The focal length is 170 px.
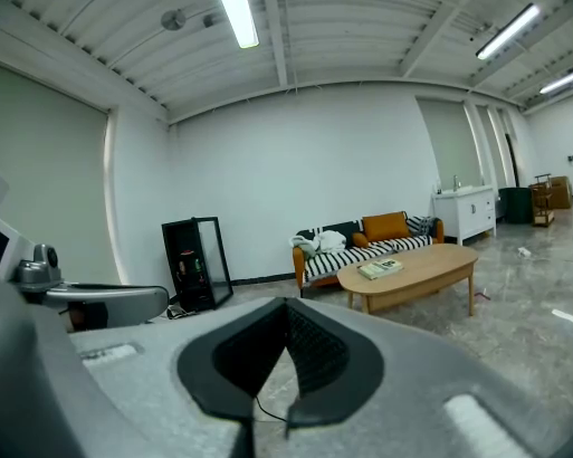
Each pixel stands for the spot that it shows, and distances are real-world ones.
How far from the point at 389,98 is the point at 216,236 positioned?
316.5 centimetres

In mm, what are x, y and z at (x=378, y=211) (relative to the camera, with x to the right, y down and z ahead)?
(1228, -218, 2100)

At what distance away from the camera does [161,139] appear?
1.939m

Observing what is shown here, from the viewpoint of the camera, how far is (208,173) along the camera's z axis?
2206mm

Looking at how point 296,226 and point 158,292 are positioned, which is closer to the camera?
point 158,292

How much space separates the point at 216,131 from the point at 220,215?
4.049ft

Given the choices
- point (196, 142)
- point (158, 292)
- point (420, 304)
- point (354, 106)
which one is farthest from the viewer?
point (196, 142)

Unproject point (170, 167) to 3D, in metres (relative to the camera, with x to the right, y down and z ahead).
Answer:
(-1.753, -0.903, 2.157)

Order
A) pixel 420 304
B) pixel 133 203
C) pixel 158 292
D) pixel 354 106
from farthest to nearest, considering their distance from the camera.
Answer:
pixel 354 106 → pixel 133 203 → pixel 420 304 → pixel 158 292

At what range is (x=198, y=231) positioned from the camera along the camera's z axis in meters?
1.650

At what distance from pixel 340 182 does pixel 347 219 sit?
49.4 cm

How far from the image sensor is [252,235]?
225.8 cm

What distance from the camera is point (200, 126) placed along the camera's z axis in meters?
2.133

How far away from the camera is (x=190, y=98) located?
1878mm

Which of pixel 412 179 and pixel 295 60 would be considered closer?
pixel 295 60

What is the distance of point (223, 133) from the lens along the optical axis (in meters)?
2.126

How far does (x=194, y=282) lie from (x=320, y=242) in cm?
150.5

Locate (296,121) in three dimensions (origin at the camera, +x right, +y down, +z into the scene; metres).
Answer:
(0.137, -1.471, 2.050)

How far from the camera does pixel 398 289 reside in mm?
739

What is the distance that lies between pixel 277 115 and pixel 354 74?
4.224 feet

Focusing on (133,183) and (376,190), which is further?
(376,190)

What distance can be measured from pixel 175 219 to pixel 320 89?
2.837 meters

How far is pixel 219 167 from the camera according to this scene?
7.171 ft
